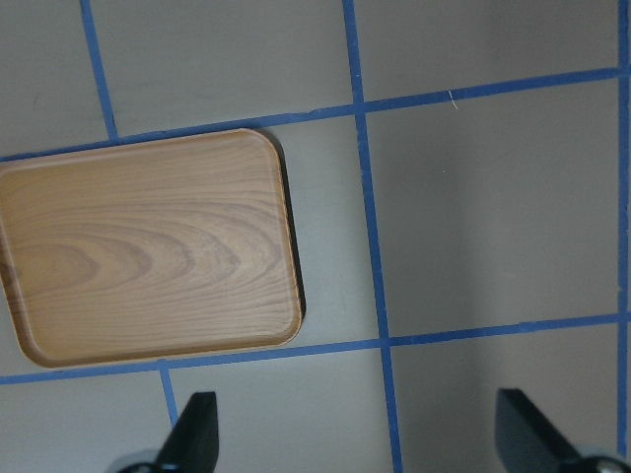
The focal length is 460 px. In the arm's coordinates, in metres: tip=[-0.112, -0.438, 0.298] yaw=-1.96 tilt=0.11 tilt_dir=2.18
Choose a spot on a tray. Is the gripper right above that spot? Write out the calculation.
Tray: at (148, 250)
Going straight down, the gripper lands at: (349, 235)
Gap right in the image ~ -0.206 m
Gap up in the image ~ -0.015 m
Image right, in the arm's axes = (cos(yaw), sin(yaw)) = (cos(-1.96), sin(-1.96)) = (-0.379, -0.925)
Image up, in the arm's axes = (-sin(yaw), cos(yaw)) = (0.925, -0.379)
Move = gap right * image right + gap up * image up = -0.206 * (-0.379, -0.925) + (-0.015) * (0.925, -0.379) = (0.064, 0.196) m
Target = tip + move = (-0.112, -0.438) + (0.064, 0.196) = (-0.048, -0.242) m
Length of the move = sqrt(0.064**2 + 0.196**2) = 0.206 m
Lined up (within 0.02 m)? 0.206 >= 0.02, so no
